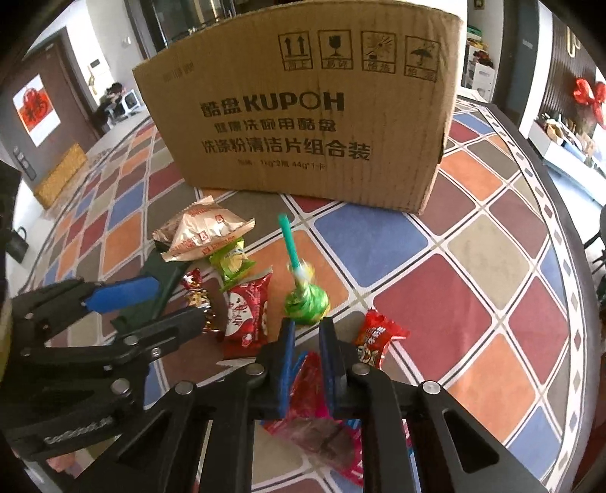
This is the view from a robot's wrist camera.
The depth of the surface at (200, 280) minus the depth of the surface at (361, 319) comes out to 26 mm.
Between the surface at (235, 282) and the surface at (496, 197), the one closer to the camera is the surface at (235, 282).
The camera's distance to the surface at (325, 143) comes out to 137 mm.
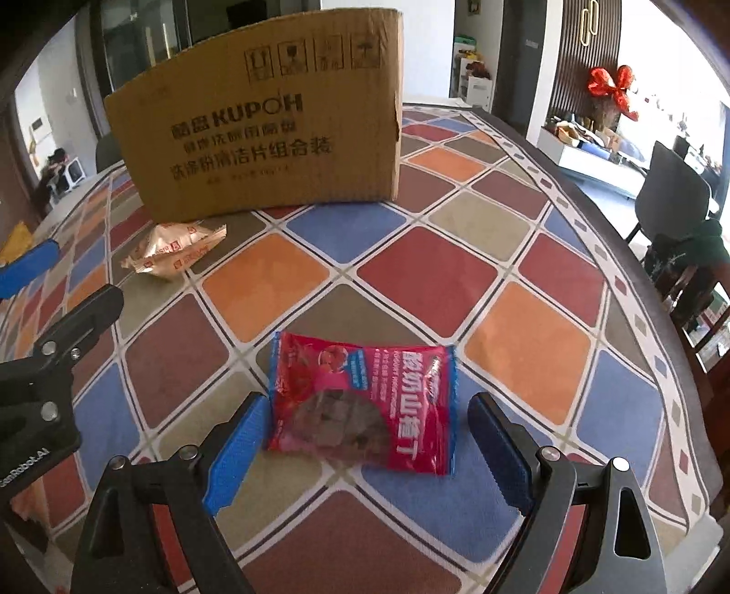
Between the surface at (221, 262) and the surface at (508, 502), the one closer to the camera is the surface at (508, 502).
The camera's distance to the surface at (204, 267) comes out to 176 mm.
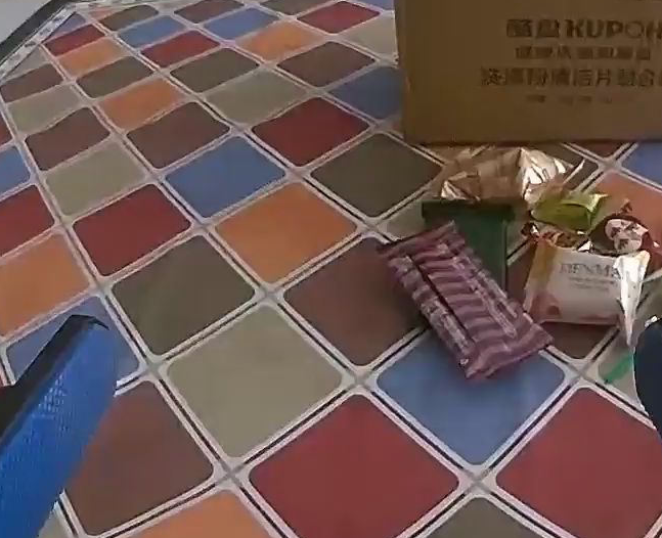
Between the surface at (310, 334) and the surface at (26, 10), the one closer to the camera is the surface at (310, 334).
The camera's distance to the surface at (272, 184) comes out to 417 mm.
